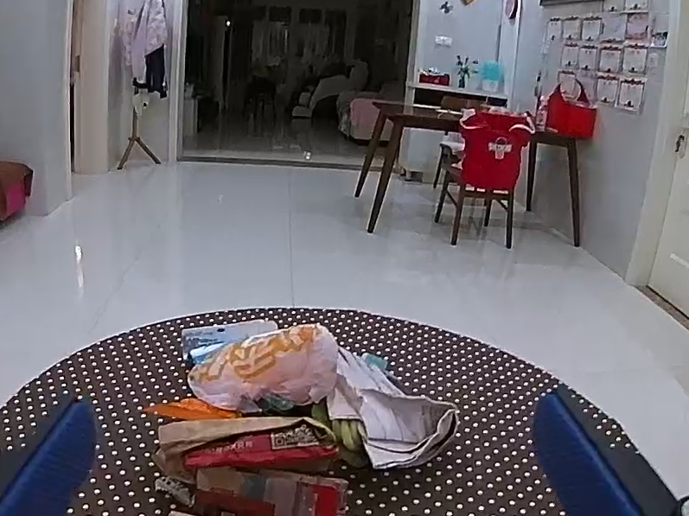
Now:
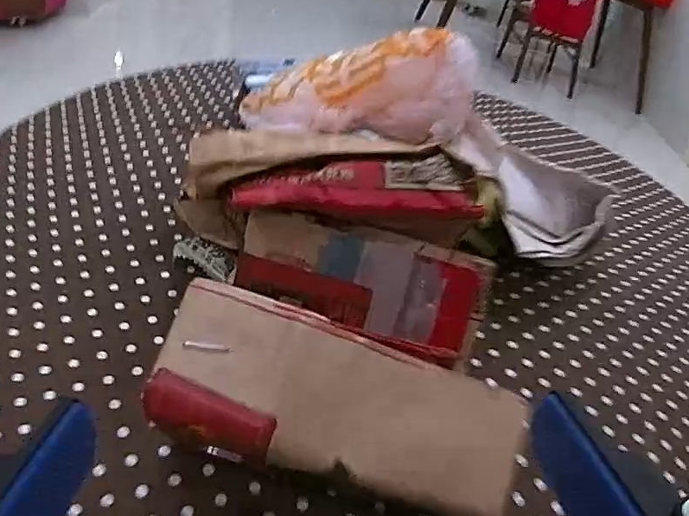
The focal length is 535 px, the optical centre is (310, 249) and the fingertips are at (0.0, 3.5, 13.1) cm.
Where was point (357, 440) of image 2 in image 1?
out of view
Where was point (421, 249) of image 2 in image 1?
[301, 478]
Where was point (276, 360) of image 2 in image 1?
out of view
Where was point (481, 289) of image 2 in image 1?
[341, 497]
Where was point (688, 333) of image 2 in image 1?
[531, 489]
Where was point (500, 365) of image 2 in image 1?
out of view
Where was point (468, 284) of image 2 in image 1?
[331, 496]
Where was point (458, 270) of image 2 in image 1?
[324, 489]
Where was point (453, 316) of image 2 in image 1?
[324, 515]
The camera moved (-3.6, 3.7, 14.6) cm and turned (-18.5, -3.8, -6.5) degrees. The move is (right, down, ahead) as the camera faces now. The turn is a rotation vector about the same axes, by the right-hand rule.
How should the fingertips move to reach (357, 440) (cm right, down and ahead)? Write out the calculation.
In image 1: out of view, so can't triangulate
Depth: about 12.9 cm
Right of the camera: about 1.2 cm
Down from the camera: about 4.8 cm
Offset = (right, down, depth) - fingertips = (1.2, 4.8, 12.9) - (0.0, 3.5, 13.1) = (1.2, 1.3, -0.2) cm
Between the fingers? maybe
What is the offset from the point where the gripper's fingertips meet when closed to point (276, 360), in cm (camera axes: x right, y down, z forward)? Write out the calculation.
In image 1: out of view, so can't triangulate
Depth: about 13.9 cm
Right of the camera = (x - centre x) * depth / focal length = (276 - 310) * 13.9 / 535 = -0.9 cm
Down from the camera = (y - centre y) * depth / focal length = (360 - 249) * 13.9 / 535 = 2.9 cm
Offset = (right, down, depth) - fingertips = (-0.9, 2.9, 13.9) - (0.0, 3.5, 13.1) = (-0.9, -0.6, 0.8) cm
Between the fingers? maybe
